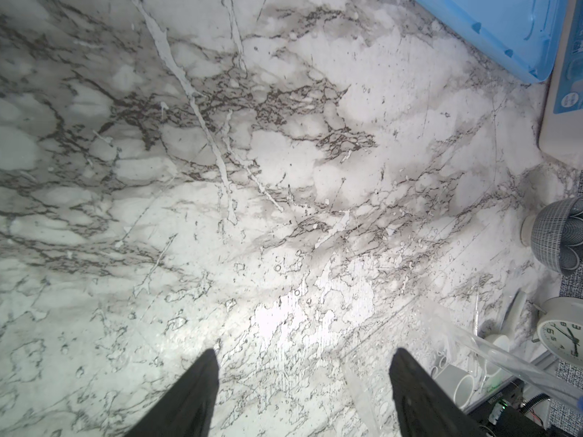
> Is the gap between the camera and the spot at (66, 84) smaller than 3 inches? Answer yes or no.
No
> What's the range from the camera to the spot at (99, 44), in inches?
5.7 inches
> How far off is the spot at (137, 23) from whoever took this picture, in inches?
6.0 inches
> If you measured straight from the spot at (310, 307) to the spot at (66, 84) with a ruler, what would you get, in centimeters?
22.2 centimeters
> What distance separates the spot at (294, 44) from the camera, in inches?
7.5 inches
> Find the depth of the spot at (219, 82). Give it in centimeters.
17.3 centimeters
